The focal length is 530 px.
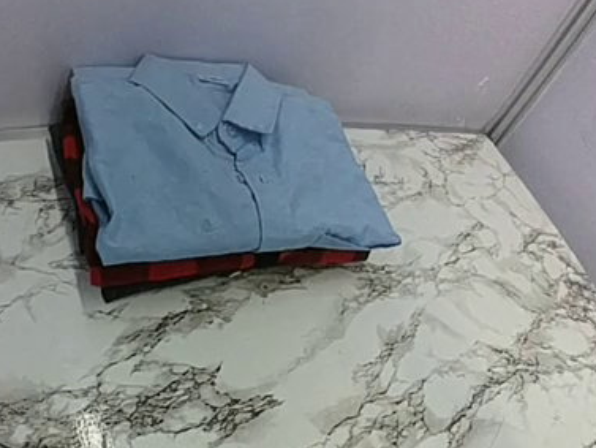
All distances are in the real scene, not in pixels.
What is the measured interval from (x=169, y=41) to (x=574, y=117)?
64.0 centimetres

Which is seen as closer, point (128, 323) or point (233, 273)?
point (128, 323)

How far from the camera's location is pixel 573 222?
0.806m

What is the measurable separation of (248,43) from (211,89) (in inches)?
3.58

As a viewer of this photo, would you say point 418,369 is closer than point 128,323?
No

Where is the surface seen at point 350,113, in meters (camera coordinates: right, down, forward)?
(0.072, -0.152, 0.722)

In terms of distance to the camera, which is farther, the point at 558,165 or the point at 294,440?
the point at 558,165

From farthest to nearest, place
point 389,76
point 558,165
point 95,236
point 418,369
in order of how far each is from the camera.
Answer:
1. point 558,165
2. point 389,76
3. point 418,369
4. point 95,236

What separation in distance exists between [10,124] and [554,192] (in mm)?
804

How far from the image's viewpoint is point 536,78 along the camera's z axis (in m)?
0.815

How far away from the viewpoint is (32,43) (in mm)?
438

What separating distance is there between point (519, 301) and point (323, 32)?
1.289ft

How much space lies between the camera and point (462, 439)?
45.1 cm

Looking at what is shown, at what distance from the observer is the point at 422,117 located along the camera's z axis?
0.803 metres

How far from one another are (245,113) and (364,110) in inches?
11.12

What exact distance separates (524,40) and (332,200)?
492 millimetres

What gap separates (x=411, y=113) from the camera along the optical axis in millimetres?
782

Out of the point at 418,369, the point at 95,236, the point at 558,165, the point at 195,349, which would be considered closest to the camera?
the point at 95,236

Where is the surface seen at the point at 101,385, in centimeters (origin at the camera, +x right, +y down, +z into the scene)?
(-14.3, 11.8, 36.0)

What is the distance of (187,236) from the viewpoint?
0.387m

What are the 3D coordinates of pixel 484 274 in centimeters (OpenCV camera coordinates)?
(22.6, 5.8, 61.7)

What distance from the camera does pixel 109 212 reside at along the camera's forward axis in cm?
37.6

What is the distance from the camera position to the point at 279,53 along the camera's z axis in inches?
22.98
